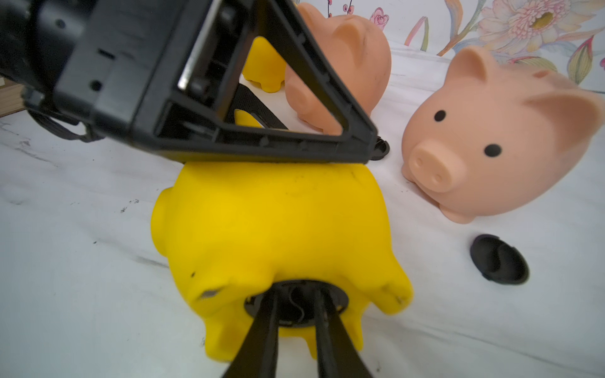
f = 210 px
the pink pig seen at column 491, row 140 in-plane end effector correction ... Right: 4.6 inches, up: 2.0 inches.
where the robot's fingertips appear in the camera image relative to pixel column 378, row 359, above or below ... Above.
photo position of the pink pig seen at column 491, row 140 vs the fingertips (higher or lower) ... Higher.
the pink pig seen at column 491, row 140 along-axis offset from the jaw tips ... 2.5 inches.
